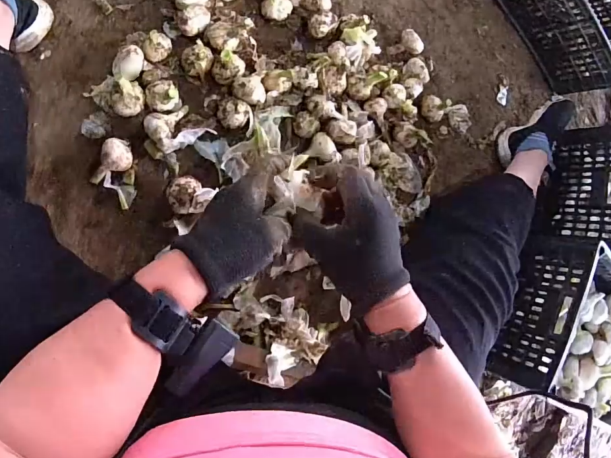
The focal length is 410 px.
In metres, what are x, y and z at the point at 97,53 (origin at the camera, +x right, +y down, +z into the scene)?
(-0.288, -0.261, 0.488)

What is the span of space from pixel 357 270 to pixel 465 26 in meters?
0.662

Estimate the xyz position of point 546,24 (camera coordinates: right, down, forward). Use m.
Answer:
(0.555, -0.472, 0.716)

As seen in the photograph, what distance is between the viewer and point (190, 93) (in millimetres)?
547

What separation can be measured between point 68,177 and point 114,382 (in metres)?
0.359

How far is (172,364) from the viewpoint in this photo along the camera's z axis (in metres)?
0.289

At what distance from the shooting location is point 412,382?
32.5cm

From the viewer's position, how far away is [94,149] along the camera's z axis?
0.498 m

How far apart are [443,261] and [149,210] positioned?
412 mm

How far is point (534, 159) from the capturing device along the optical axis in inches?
26.88

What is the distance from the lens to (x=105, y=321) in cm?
25.0

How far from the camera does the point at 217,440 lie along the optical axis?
0.828 feet

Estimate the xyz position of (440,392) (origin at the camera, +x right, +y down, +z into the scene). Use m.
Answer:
(0.118, 0.135, 0.311)

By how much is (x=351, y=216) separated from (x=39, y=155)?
43.0 cm

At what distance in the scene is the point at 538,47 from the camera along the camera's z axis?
0.778m

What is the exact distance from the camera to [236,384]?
36.4cm
